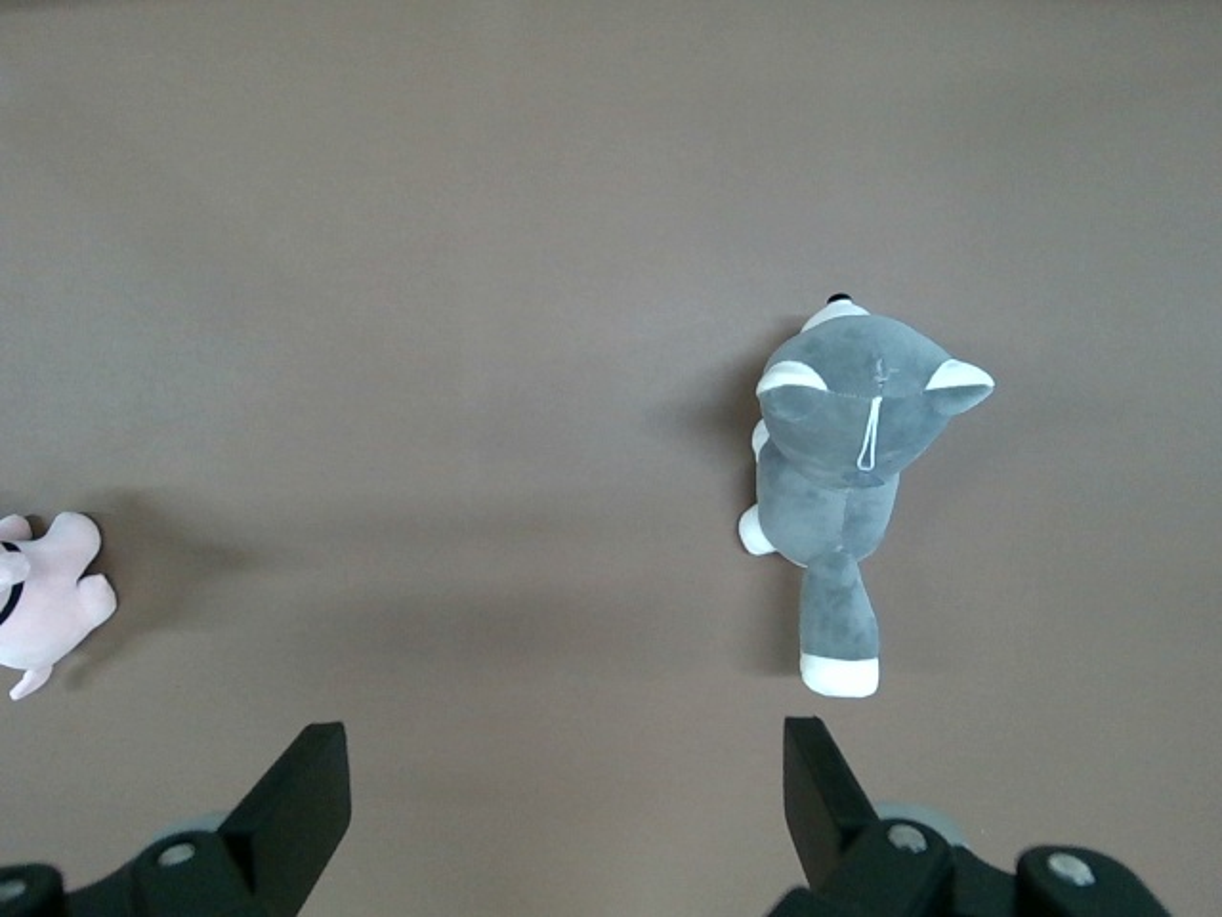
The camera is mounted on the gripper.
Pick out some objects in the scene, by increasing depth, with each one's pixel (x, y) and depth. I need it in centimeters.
gray plush toy: [848, 402], 44.0 cm
pink plush toy: [46, 604], 55.3 cm

